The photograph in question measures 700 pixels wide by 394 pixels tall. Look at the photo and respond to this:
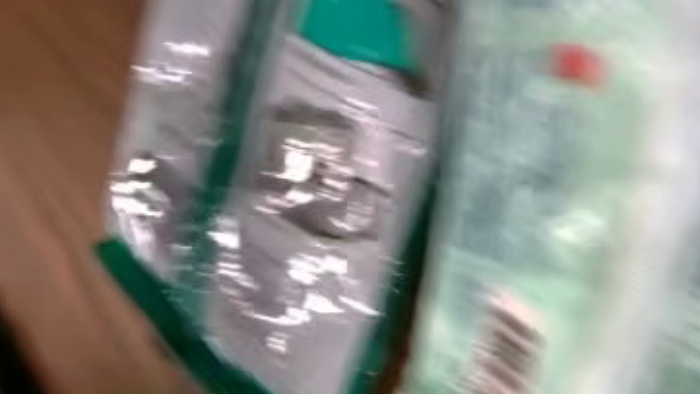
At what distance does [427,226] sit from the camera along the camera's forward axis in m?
0.15

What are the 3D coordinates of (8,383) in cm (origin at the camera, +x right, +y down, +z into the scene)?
(-20.9, 11.5, 35.4)

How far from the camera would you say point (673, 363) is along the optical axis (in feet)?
0.42

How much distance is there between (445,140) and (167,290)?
0.13m

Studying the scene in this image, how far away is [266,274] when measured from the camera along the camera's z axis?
0.607ft

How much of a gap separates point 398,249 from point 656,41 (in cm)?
6.9

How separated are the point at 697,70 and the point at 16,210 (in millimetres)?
358

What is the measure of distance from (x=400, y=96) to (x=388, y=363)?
0.07m

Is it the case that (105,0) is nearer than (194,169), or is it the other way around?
(194,169)

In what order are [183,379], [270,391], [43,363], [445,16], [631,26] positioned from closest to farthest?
1. [631,26]
2. [445,16]
3. [270,391]
4. [183,379]
5. [43,363]

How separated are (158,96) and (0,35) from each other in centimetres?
20.3

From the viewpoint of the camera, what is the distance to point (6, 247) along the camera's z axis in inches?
14.95

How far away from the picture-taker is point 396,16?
0.487ft

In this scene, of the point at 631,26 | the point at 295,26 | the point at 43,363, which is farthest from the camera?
the point at 43,363

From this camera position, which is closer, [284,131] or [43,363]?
[284,131]

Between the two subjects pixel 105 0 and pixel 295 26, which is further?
pixel 105 0

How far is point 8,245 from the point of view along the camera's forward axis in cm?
37.6

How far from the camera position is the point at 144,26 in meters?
0.24

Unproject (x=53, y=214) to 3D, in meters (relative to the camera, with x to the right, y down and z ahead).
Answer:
(-0.162, 0.009, 0.323)

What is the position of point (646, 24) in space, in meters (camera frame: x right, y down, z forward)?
(0.050, -0.029, 0.117)

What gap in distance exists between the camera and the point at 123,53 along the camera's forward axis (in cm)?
25.7

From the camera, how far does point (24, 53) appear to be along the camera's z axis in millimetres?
329

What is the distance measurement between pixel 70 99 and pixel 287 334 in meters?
0.18
